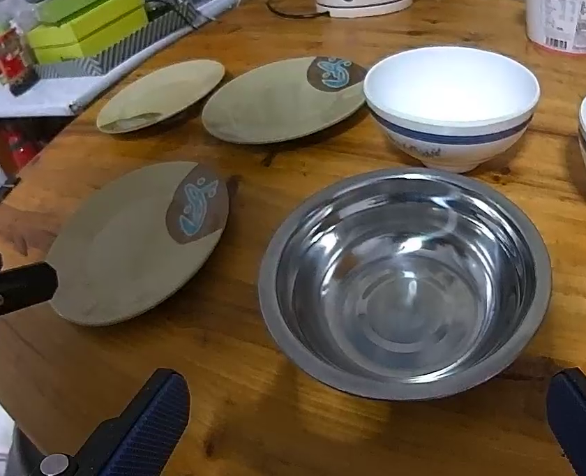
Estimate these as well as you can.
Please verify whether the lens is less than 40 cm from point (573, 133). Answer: yes
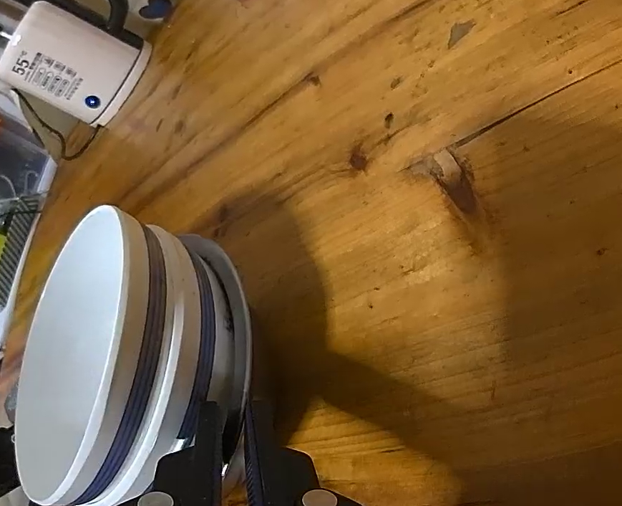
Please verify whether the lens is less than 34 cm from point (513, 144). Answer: yes
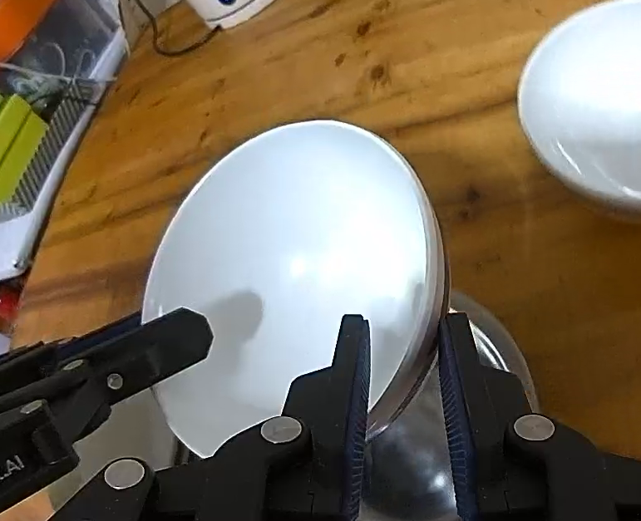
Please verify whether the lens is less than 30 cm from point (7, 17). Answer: no
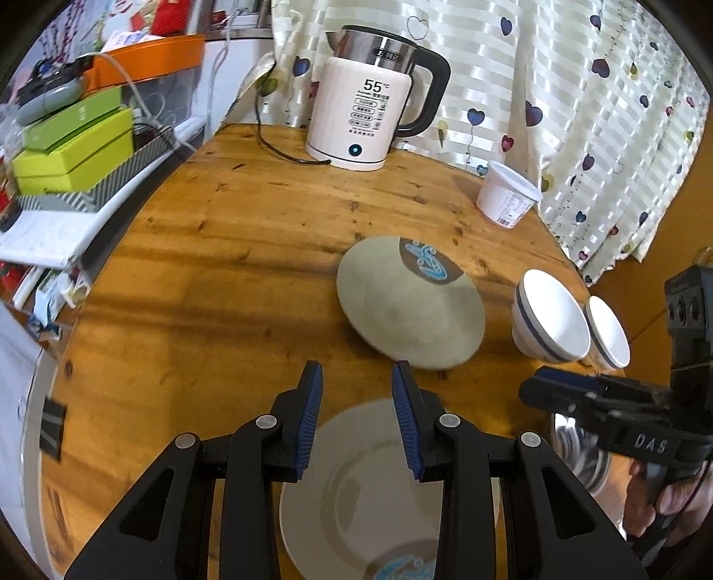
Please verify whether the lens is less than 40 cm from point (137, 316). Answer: yes
